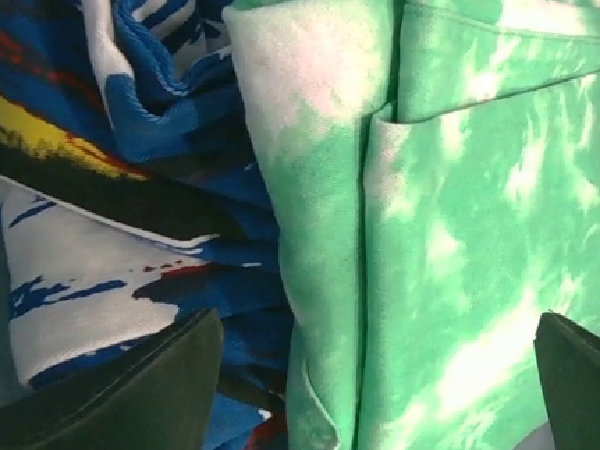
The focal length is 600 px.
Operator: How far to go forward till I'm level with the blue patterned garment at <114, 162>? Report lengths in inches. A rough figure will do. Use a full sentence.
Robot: The forward distance from the fingertips along the gripper's axis to the blue patterned garment at <114, 162> is 2 inches.
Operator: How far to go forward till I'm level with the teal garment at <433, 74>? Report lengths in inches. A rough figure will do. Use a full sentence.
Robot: The forward distance from the fingertips along the gripper's axis to the teal garment at <433, 74> is 3 inches.
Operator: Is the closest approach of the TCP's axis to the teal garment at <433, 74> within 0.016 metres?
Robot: No.
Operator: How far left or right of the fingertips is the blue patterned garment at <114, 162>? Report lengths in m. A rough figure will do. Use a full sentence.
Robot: The TCP must translate sideways to align with the blue patterned garment at <114, 162>, by 0.08 metres to the left.
